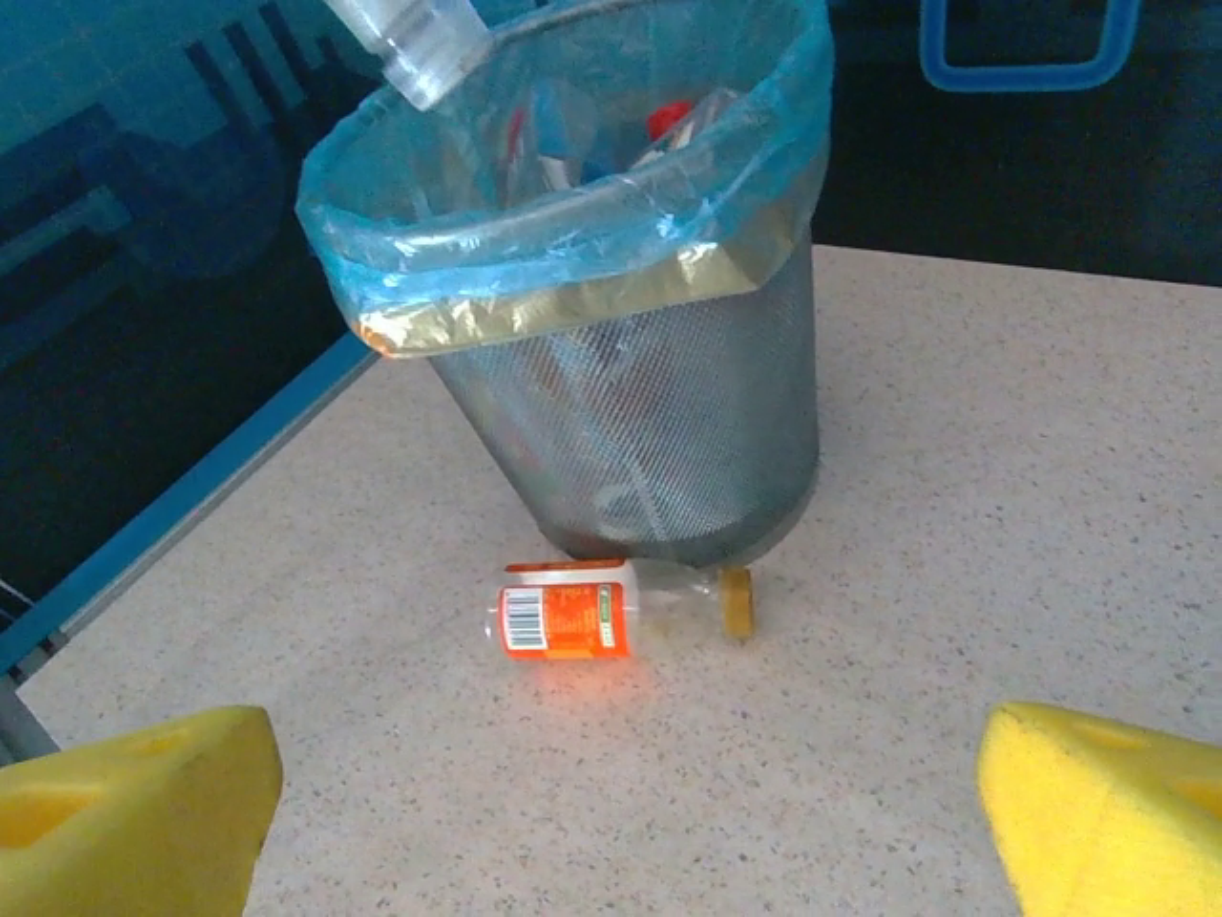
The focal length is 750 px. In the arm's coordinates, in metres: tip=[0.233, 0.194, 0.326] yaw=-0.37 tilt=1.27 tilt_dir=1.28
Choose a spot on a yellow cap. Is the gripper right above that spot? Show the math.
Yellow cap: pixel (736, 598)
Spot straight below the gripper: below the image
Gap right in the image ≈ -0.004 m
Gap up in the image ≈ 0.211 m
Image right, in the arm's axes = (cos(yaw), sin(yaw)) = (cos(-0.37), sin(-0.37)) = (0.932, -0.362)
Image up, in the arm's axes = (-sin(yaw), cos(yaw)) = (0.362, 0.932)
Move = gap right × image right + gap up × image up = -0.004 × (0.932, -0.362) + 0.211 × (0.362, 0.932) = (0.073, 0.198) m
Target = tip + move = (0.233, 0.194) + (0.073, 0.198) = (0.306, 0.392) m
Length of the move = √(0.073² + 0.198²) = 0.211 m
Lined up (within 0.02 m)? 0.211 ≥ 0.02, so no
